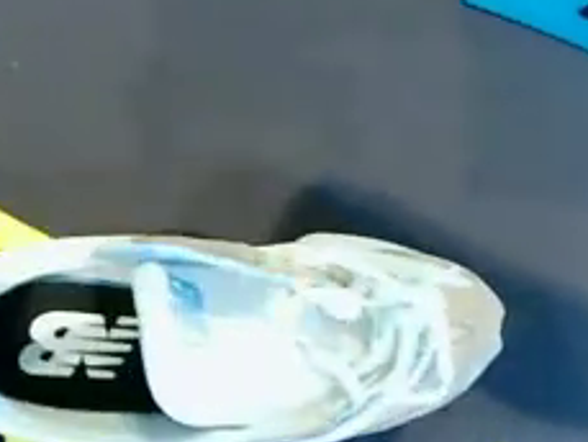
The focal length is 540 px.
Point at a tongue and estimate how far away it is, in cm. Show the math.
Position in the image: (222, 355)
Endpoints: (241, 271), (241, 425)
Span in pixels = 425 - 271 = 154 px
Actual span: about 5.8 cm
Depth = focal length * actual span / span in pixels = 540 * 5.8 / 154 = 20.3 cm
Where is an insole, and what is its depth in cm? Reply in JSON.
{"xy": [57, 343], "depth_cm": 22.6}
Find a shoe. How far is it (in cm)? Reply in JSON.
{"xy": [109, 348], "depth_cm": 23.7}
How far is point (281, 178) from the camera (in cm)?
30.9
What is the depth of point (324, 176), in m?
0.32
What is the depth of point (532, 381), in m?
0.36
